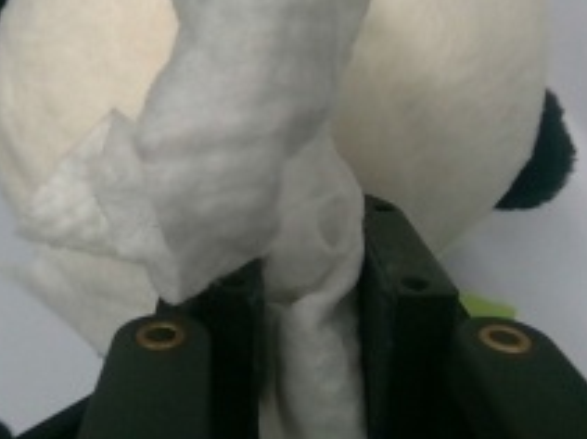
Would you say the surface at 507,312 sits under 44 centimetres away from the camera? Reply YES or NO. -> YES.
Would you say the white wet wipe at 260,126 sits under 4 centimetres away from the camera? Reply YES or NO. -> NO.
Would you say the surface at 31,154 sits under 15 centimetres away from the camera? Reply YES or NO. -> YES.
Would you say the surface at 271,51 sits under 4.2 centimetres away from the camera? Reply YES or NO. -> NO.
